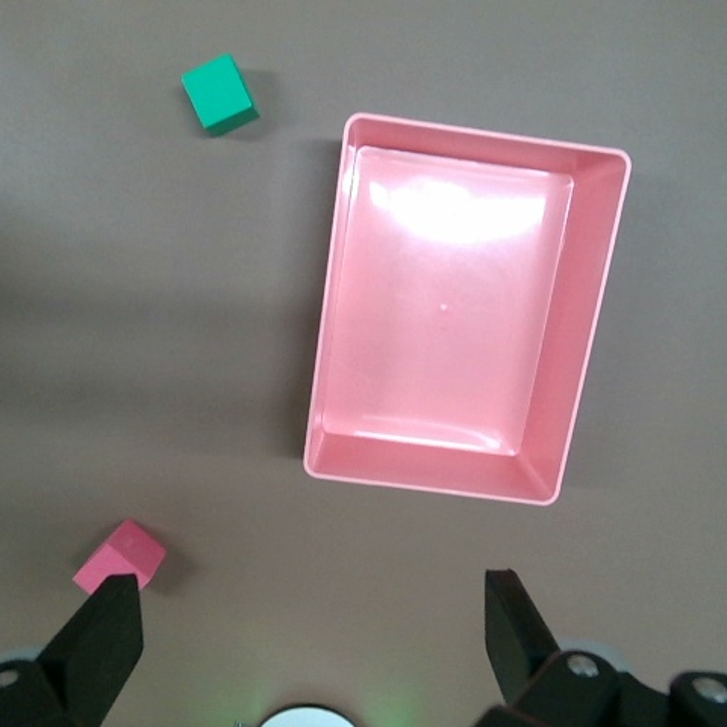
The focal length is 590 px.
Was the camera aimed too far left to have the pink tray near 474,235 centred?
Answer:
yes
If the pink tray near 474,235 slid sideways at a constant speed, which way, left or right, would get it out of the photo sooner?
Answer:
right
